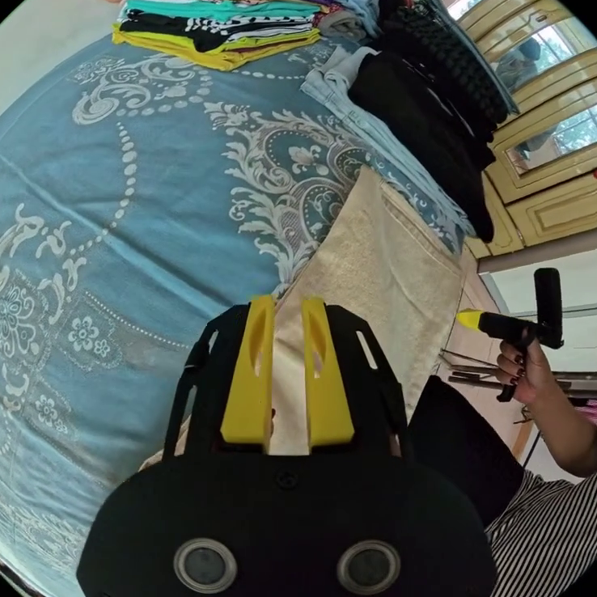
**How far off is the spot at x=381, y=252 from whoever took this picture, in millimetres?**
375 mm.

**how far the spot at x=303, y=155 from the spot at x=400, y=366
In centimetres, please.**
40.1 cm.

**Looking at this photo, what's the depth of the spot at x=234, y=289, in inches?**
11.6 in.

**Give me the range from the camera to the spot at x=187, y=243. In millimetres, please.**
281 mm.

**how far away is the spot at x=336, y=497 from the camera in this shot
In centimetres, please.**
4.1 cm.

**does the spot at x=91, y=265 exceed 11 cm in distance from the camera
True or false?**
True.

